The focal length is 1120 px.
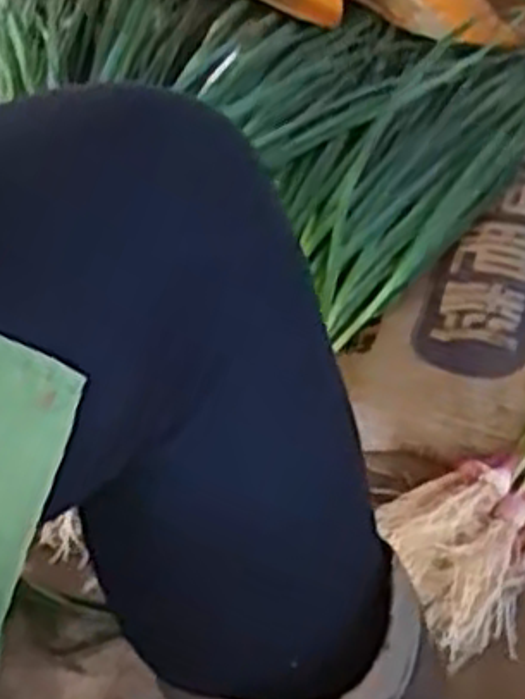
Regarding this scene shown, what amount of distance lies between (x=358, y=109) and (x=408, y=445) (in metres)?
0.303

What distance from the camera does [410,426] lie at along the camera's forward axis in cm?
78.2

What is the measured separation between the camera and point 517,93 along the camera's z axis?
38.78 inches

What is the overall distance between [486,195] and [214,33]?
0.312 metres

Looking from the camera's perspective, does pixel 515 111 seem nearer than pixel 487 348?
No

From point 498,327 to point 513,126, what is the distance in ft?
0.726

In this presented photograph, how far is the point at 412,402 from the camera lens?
79.0cm

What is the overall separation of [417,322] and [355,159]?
0.503ft

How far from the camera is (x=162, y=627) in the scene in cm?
47.7

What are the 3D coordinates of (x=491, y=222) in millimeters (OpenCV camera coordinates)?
(188, -104, 905)

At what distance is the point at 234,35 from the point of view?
1014 mm

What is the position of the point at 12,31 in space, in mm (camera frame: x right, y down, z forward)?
(-225, -286, 994)

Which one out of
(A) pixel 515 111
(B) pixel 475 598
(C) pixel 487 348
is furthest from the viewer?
(A) pixel 515 111

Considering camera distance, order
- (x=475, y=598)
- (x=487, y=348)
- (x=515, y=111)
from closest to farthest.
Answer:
(x=475, y=598)
(x=487, y=348)
(x=515, y=111)

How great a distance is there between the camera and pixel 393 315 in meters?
0.857

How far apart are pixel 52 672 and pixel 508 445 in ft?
1.082

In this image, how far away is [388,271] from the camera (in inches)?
34.19

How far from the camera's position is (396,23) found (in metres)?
1.066

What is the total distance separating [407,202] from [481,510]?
29.3 cm

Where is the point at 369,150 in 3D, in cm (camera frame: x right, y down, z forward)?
(8.8, -16.4, 90.8)

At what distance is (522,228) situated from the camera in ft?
2.977
